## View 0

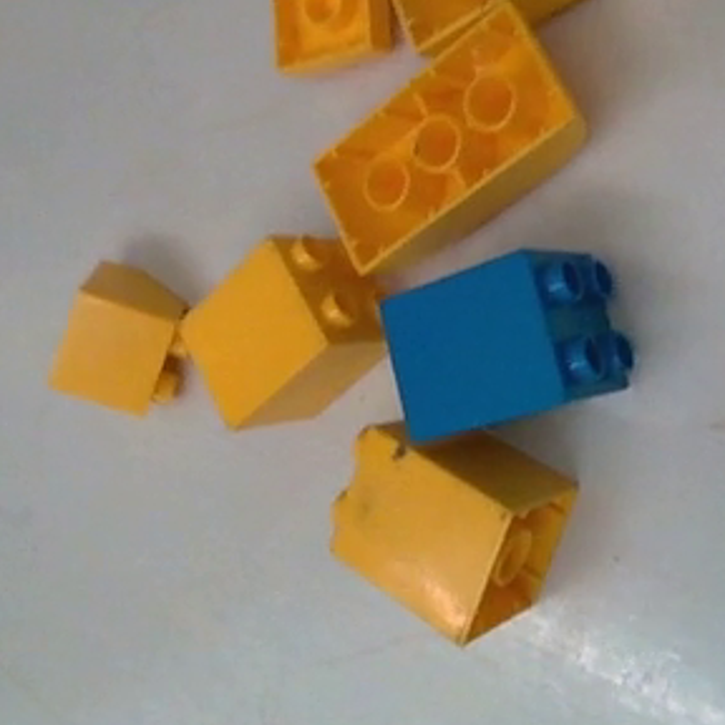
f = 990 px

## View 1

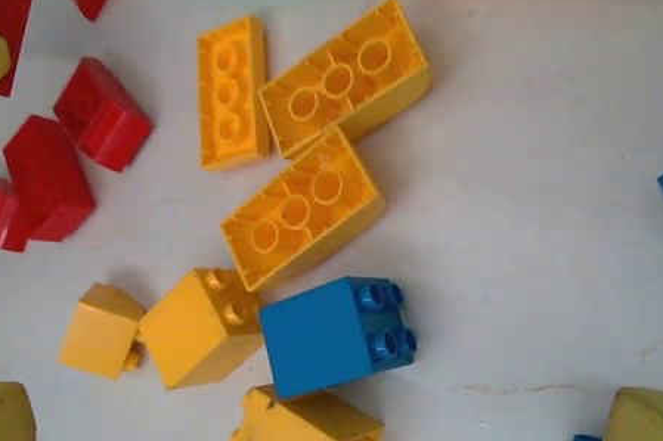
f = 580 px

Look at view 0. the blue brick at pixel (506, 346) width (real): 32 mm
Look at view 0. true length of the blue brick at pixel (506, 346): 50 mm
